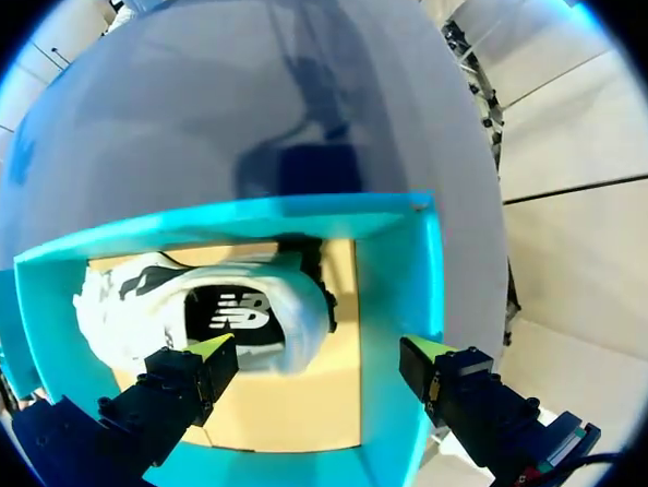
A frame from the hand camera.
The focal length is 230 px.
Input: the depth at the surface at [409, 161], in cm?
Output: Approximately 24.4 cm.
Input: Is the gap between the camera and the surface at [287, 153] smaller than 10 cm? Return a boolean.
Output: False
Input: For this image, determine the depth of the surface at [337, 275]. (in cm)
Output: Approximately 22.7 cm.
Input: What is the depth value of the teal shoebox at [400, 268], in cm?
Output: Approximately 12.6 cm.
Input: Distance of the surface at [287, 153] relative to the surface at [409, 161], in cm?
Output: Approximately 13.9 cm.
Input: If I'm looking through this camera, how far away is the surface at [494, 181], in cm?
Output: Approximately 26.1 cm.
